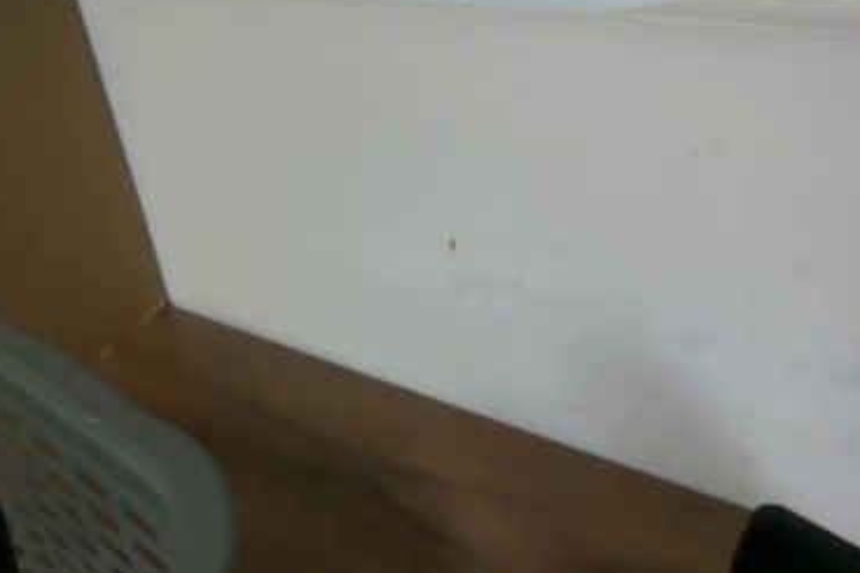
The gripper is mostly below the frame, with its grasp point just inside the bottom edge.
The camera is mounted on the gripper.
<question>Robot, is the white wall board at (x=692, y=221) under 50 cm from your finger tips? Reply YES or NO.</question>
<answer>YES</answer>
